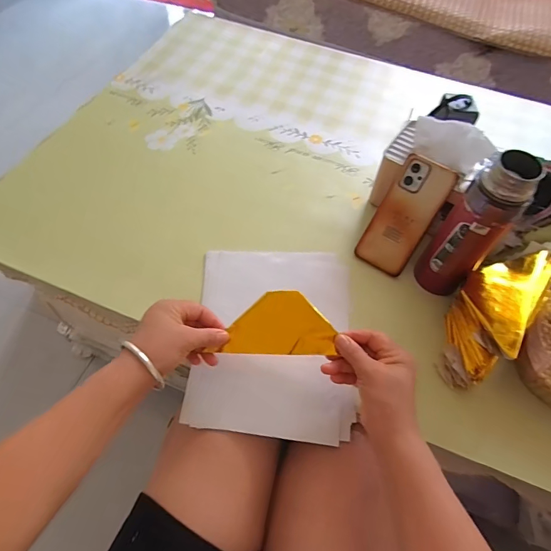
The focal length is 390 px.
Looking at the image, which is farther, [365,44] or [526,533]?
[365,44]

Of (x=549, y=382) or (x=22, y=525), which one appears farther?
(x=549, y=382)

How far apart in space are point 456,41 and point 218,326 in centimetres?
120.1

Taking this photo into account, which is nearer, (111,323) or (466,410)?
(466,410)

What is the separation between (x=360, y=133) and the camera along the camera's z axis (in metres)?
0.746

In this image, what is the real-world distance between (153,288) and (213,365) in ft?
0.687

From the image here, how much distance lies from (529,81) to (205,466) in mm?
1379

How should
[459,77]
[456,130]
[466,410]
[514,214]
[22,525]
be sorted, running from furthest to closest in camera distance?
[459,77] > [456,130] > [466,410] > [514,214] > [22,525]

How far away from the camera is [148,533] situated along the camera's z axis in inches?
16.64

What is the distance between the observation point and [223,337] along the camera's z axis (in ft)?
1.509

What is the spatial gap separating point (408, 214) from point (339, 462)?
33.8cm

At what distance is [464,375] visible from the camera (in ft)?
1.519

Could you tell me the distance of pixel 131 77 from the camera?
31.63 inches

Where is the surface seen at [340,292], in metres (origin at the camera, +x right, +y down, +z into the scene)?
(0.092, 0.024, 0.550)

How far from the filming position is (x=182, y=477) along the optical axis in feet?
1.445

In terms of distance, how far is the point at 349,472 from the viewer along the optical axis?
1.422ft

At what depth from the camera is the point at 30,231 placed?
1.909 ft

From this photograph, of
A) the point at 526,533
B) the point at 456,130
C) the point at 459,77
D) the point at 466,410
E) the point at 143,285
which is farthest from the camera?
the point at 459,77

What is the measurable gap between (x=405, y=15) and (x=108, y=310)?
120.9 cm

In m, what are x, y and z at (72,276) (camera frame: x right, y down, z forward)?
(-0.300, 0.001, 0.571)

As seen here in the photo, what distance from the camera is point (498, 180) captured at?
40.7cm

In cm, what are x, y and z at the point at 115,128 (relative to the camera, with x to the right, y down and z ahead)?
(-28.9, -26.7, 70.1)

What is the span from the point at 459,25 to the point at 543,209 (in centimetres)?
90.1
